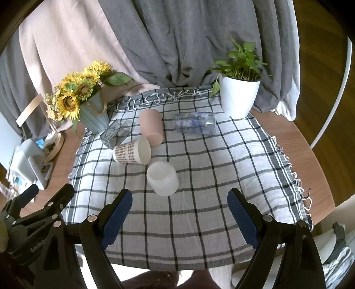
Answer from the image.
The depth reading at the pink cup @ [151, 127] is thirty-eight centimetres.
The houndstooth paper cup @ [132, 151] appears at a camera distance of thirty-three centimetres.
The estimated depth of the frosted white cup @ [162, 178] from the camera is twenty-seven centimetres.
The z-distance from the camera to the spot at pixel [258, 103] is forty-six centimetres.
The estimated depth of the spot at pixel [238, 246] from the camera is twenty-two centimetres.
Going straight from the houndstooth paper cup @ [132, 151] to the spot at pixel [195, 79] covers thirty-eight centimetres.
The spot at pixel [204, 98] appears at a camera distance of fifty-four centimetres.
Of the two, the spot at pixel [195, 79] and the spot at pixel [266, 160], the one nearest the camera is the spot at pixel [266, 160].
